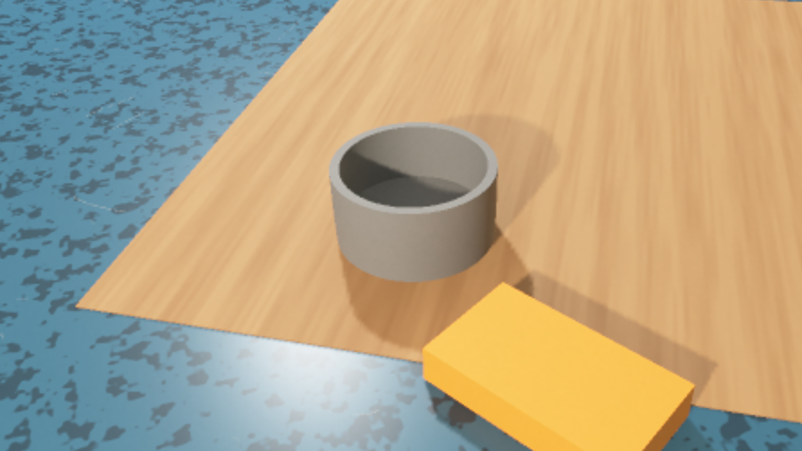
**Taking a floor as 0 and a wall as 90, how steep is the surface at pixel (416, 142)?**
about 90 degrees

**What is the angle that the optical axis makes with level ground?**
about 37 degrees

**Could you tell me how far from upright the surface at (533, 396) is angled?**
about 90 degrees

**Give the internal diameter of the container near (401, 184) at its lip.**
about 4.8 centimetres

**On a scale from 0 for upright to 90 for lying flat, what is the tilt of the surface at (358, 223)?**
about 1 degree

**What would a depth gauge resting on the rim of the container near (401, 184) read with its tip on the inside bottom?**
about 2.0 centimetres

